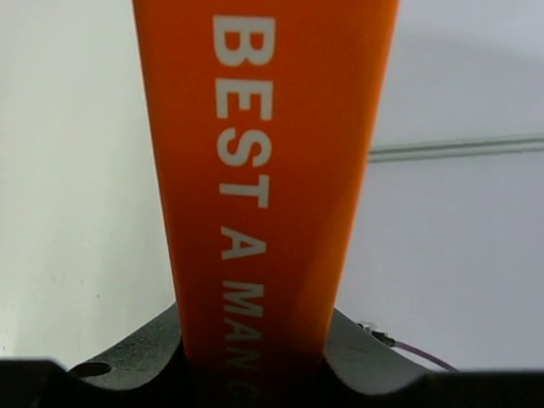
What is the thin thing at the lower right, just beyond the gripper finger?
It looks like a thin, dark reddish cable or cord.

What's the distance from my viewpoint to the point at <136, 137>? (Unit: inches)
22.1 inches

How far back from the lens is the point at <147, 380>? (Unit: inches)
2.6 inches

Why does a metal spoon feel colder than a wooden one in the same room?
Metal conducts heat away from your hand faster than wood does.

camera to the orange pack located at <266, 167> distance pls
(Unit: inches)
2.5 inches

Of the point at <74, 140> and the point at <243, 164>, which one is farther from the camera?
the point at <74, 140>

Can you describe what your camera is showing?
An orange package printed with pale capital letters sits between my dark gripper fingers, with a plain pale surface and a thin horizontal strip behind it.

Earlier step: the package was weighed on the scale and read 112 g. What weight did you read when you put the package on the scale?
112 g

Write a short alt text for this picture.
A robot gripper holds an orange package with pale lettering in front of a plain whitish background.

